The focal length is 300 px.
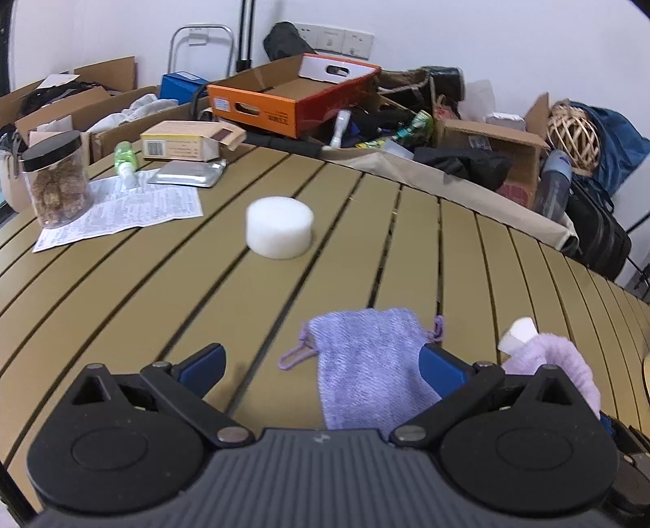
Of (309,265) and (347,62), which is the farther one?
(347,62)

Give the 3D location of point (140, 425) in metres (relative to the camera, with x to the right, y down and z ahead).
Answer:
(-0.042, 0.036, 0.054)

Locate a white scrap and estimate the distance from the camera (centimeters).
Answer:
(518, 331), 21.6 centimeters

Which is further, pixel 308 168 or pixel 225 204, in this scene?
pixel 308 168

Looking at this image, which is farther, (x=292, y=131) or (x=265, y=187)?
(x=292, y=131)

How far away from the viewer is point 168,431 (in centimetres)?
5.4

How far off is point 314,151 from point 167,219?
27.8 centimetres

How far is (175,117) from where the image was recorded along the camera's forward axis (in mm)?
610

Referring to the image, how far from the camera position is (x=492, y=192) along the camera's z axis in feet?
1.408

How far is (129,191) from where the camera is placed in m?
0.313

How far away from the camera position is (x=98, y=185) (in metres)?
0.316

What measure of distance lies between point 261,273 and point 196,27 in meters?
1.117

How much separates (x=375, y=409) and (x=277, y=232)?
0.522 feet

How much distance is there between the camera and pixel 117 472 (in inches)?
1.50

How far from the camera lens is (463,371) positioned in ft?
0.318

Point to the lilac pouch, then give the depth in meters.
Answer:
(365, 361), 0.189 meters

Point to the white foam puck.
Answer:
(280, 232)

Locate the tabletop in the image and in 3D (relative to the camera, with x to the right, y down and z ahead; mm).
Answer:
[203, 292], at (-94, 17, 224)

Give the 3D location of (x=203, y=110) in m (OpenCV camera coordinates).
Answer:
(-0.258, -0.345, 0.550)

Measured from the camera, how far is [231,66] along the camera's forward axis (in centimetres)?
82.9

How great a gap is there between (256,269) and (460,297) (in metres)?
0.189
